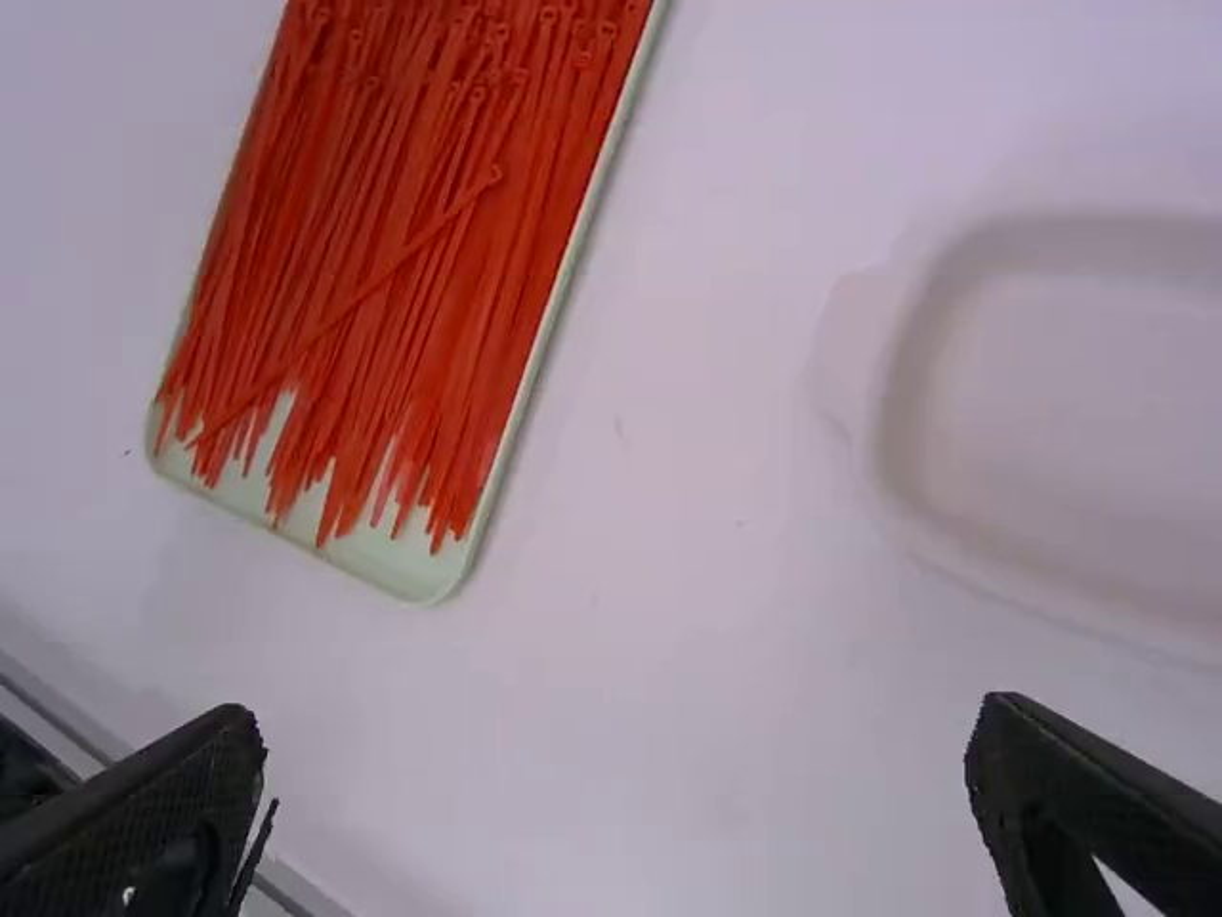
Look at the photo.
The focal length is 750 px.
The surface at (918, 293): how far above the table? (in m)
0.040

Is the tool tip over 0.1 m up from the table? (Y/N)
Y

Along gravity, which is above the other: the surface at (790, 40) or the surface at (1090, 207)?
surface at (1090, 207)

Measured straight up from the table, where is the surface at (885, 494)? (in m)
0.040

